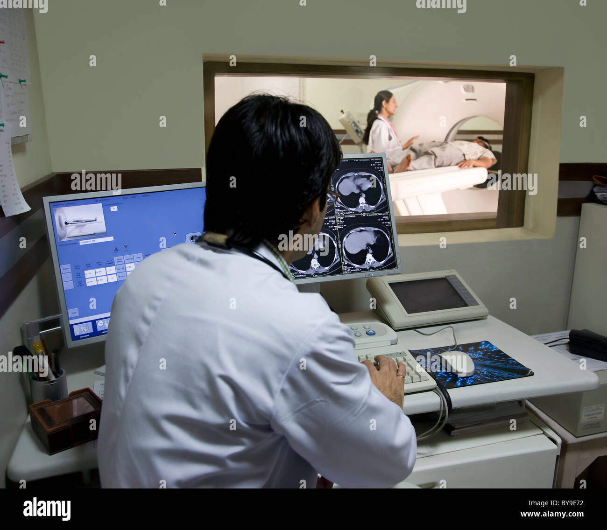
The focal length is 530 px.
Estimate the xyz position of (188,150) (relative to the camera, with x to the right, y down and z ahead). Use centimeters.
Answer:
(-39, -39, 181)

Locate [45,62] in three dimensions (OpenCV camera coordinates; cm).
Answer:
(-80, -63, 165)

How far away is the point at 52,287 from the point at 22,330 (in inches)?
15.3

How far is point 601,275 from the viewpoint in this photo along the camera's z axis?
2.12 metres

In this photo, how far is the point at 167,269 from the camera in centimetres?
91

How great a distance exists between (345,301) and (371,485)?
1.12m

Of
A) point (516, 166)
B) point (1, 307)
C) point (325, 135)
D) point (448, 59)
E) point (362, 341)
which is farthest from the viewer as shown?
point (516, 166)

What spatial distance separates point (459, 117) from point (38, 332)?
193cm

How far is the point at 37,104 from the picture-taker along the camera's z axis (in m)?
1.61

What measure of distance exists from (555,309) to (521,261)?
298 mm

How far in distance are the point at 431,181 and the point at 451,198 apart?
113 millimetres

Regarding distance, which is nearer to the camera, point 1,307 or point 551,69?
point 1,307

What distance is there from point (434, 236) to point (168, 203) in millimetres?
1165

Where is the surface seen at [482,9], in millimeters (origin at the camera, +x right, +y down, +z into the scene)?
(648, -926, 1921)

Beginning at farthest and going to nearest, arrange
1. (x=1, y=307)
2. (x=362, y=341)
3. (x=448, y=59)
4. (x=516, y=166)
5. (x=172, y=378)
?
(x=516, y=166) → (x=448, y=59) → (x=362, y=341) → (x=1, y=307) → (x=172, y=378)

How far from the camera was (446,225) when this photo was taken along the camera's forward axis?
89.0 inches

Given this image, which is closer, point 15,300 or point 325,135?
point 325,135

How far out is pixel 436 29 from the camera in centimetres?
190

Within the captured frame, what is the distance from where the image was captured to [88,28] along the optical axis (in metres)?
1.66

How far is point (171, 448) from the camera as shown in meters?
0.82

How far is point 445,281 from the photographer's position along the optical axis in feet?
6.30

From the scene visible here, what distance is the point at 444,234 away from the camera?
2236 mm

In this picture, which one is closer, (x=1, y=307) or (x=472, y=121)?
(x=1, y=307)
